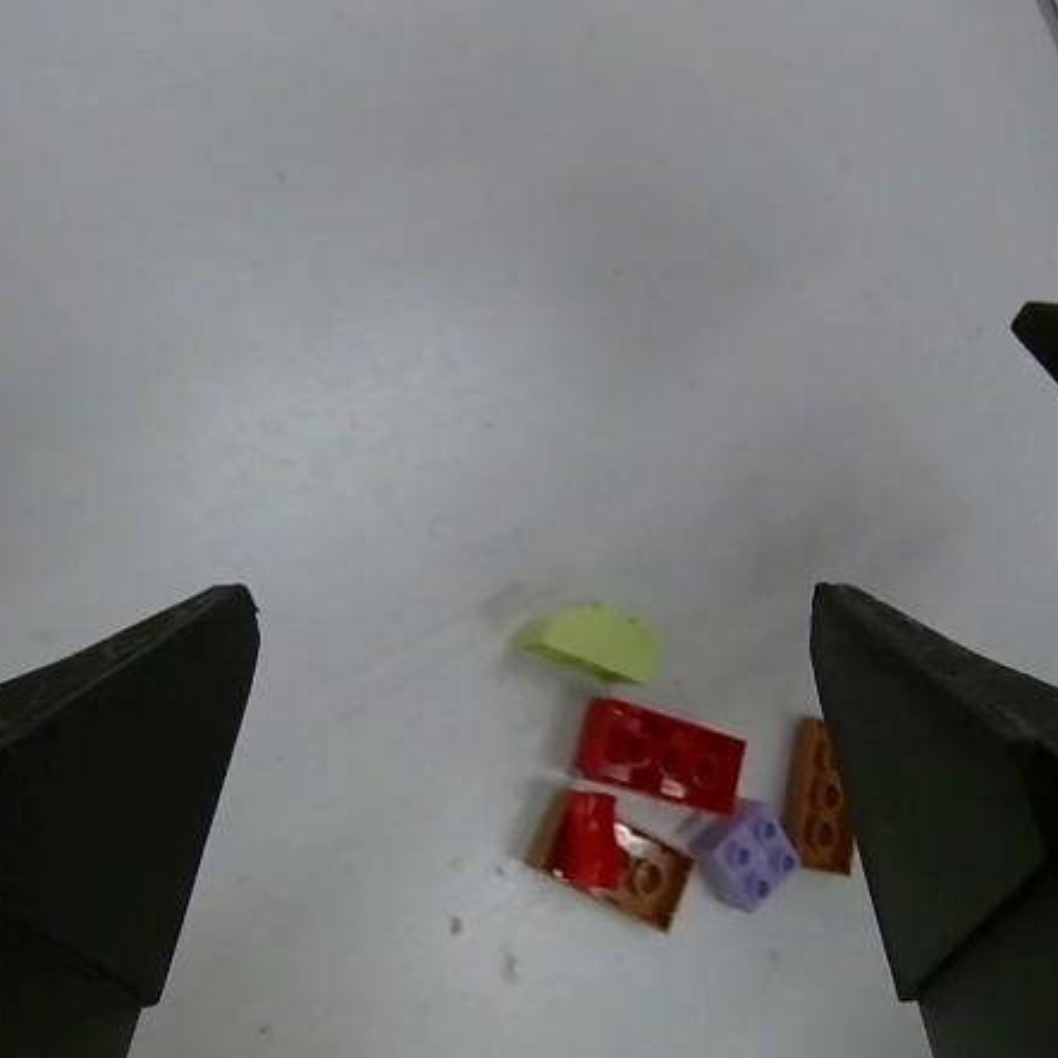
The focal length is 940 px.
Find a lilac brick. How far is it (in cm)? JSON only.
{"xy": [743, 853], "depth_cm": 37.2}
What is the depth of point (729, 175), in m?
0.445
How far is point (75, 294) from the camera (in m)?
0.313
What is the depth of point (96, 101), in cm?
32.5
